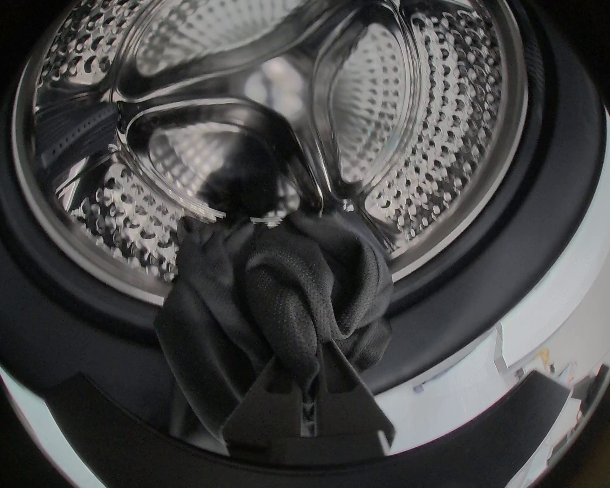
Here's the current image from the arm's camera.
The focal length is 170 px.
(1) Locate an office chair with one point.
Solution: Not in this picture.
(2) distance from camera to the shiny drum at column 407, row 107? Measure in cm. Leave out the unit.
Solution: 21.6
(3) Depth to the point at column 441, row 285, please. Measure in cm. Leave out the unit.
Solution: 10.6
